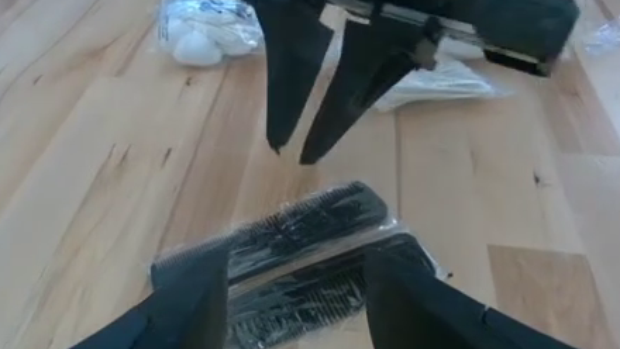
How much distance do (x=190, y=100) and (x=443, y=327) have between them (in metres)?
0.273

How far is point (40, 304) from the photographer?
203 millimetres

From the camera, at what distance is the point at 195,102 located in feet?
1.024

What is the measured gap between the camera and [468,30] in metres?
0.178

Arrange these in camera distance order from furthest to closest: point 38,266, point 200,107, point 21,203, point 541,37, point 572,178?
point 200,107, point 572,178, point 21,203, point 38,266, point 541,37

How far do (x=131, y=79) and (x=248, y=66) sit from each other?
0.088 m

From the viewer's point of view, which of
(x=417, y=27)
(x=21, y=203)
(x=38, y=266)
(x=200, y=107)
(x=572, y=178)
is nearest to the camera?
(x=417, y=27)

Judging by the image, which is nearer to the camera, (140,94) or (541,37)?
(541,37)

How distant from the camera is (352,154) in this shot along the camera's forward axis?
280 mm

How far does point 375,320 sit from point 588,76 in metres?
0.318

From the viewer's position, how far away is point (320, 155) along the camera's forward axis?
8.97 inches

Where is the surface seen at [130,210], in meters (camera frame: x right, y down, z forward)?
(-0.100, 0.020, 0.244)

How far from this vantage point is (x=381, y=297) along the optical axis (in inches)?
3.71

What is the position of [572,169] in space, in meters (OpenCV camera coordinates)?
(0.149, -0.003, 0.277)

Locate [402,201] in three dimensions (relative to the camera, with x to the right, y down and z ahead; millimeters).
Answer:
(49, 15, 255)

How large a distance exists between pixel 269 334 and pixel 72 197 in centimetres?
14.1

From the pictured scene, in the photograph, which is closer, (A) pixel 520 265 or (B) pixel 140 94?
(A) pixel 520 265

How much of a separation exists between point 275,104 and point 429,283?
6.15 inches

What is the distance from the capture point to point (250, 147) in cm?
28.2

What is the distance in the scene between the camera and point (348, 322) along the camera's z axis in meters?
0.205

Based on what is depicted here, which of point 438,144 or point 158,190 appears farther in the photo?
point 438,144

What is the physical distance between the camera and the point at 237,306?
0.681 feet

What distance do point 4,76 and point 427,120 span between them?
314 millimetres
